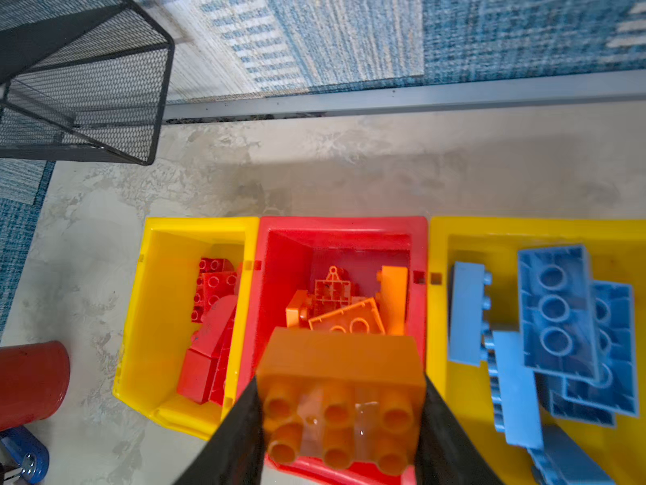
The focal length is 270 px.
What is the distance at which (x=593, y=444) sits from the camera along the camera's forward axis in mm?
167

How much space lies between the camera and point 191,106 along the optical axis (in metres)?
0.395

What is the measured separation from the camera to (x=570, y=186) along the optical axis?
0.199 meters

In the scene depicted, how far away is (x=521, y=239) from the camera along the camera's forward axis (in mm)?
148

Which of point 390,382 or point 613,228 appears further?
point 613,228

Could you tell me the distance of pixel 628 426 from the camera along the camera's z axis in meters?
0.145

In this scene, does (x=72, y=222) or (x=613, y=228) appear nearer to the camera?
(x=613, y=228)

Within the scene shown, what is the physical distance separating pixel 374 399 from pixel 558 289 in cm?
13.8

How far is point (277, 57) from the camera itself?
29.5 cm

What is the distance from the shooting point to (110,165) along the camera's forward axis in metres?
0.435

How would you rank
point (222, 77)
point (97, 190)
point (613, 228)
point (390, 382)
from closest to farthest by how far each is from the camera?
point (390, 382) → point (613, 228) → point (222, 77) → point (97, 190)

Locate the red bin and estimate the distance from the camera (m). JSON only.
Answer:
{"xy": [332, 230], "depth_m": 0.186}

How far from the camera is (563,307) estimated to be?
0.142 m

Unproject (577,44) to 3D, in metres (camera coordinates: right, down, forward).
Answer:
(0.208, -0.151, 0.209)

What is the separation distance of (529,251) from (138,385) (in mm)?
320

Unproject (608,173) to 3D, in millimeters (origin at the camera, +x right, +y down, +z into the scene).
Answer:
(214, -48, 191)

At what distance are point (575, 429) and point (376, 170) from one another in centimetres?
23.2

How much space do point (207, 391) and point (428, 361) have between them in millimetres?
211

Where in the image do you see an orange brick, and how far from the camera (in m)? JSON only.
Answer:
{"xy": [340, 365], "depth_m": 0.078}
